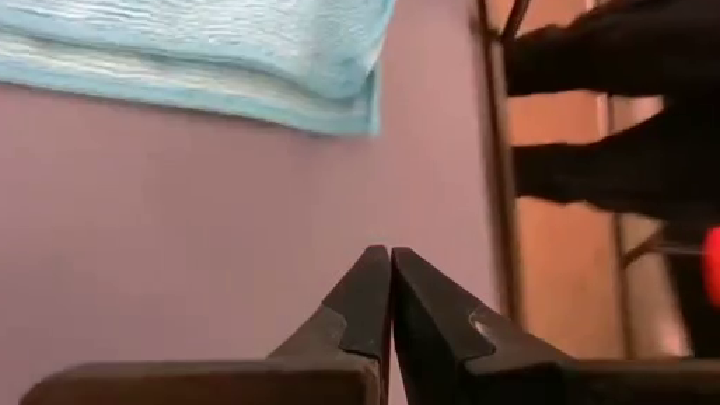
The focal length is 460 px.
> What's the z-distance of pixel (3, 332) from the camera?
11.4 cm
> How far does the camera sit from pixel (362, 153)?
17.3 cm
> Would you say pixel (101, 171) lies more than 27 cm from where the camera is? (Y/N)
N
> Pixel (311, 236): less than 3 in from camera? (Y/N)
N
